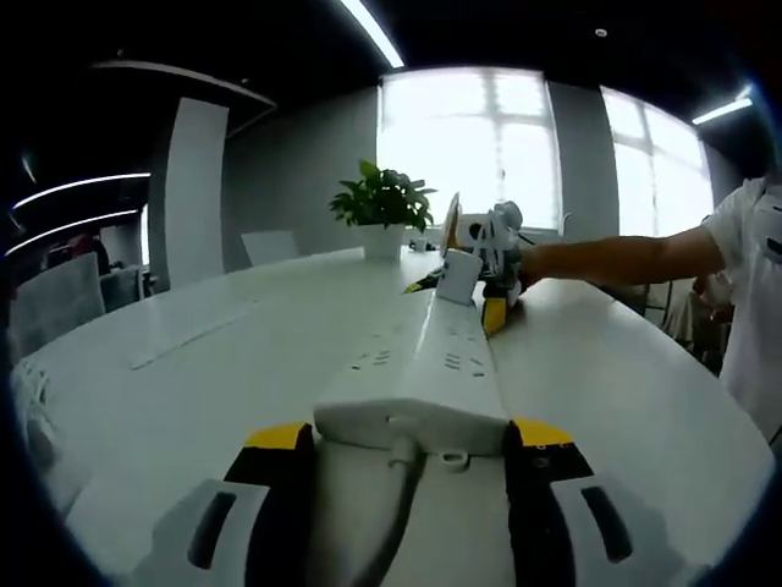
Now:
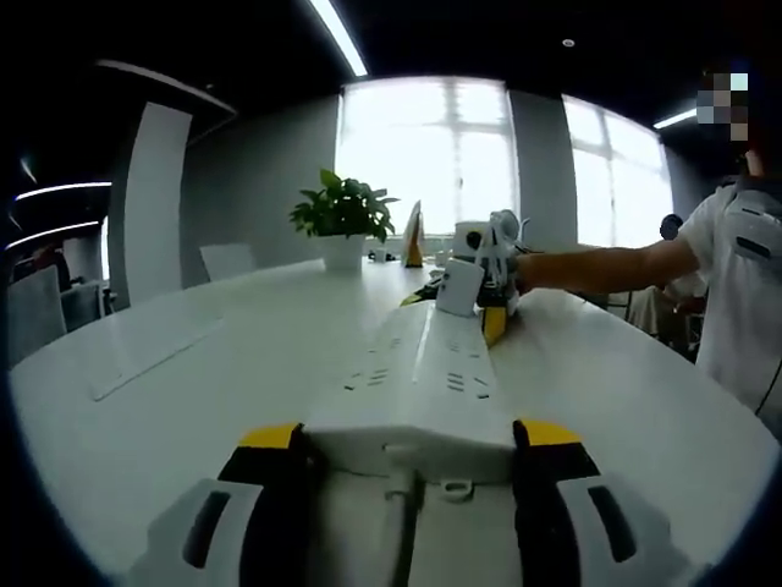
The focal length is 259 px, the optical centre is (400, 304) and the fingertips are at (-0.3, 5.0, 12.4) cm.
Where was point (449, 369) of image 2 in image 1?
[447, 350]
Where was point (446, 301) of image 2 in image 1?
[446, 290]
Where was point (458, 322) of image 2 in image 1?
[458, 309]
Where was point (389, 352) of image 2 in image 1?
[393, 336]
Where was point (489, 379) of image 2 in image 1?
[484, 361]
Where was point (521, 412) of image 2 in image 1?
[515, 409]
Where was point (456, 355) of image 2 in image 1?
[454, 338]
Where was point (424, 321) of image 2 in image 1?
[426, 308]
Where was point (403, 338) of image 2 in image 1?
[407, 323]
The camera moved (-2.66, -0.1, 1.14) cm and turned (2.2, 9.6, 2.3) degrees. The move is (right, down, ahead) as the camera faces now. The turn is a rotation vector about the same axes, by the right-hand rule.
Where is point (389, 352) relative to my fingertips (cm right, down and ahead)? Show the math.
Match in image 1: (393, 336)
Lens distortion: small
With the camera's turn undone = (393, 336) rotated by (-2.2, -9.6, -2.3) degrees = (350, 348)
Parallax in x = 350 - 389 = -39 px
Pixels from centre = 350 - 400 = -50 px
Depth = (focal length · move right - pixels from centre · move ahead) / parallax = (259 · (-2.66) - (-50) · 1.14) / (-39) = (-688.94 - (-57)) / (-39) = -631.94 / (-39) = 16.2 cm
Right of the camera = (x - centre x) · depth / focal length = (389 - 400) · 16.2 / 259 = -0.7 cm
Down from the camera = (y - centre y) · depth / focal length = (352 - 304) · 16.2 / 259 = 3.0 cm
From the fingertips = (right, down, depth) - fingertips = (-0.7, 3.0, 16.2) - (-0.3, 5.0, 12.4) = (-0.4, -2.0, 3.8) cm
Is that point where the fingertips would close? no
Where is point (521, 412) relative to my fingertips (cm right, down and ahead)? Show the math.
Match in image 1: (515, 409)
Lens distortion: too large to triangulate
Estimated depth ≈ 13.2 cm
Right of the camera ≈ 7.1 cm
Down from the camera ≈ 6.4 cm
From the fingertips = (right, down, depth) - fingertips = (7.1, 6.4, 13.2) - (-0.3, 5.0, 12.4) = (7.4, 1.4, 0.8) cm
Is that point where the fingertips would close? no
